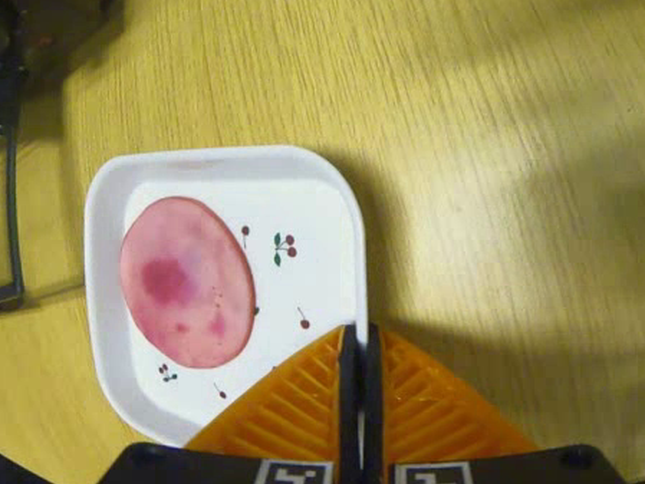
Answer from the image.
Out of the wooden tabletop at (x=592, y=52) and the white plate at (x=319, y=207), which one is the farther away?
white plate
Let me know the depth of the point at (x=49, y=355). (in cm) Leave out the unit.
27.8
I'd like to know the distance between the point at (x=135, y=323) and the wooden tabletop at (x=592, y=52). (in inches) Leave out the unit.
9.3
